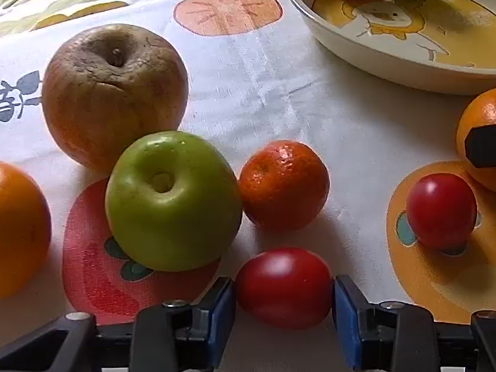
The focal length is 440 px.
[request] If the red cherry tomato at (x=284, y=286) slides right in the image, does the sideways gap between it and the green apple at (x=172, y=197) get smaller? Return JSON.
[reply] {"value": "no"}
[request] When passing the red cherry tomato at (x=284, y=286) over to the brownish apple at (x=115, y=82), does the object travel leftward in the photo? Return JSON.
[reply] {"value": "yes"}
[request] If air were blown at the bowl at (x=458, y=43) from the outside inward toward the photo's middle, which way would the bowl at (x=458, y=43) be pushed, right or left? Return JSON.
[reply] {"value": "left"}
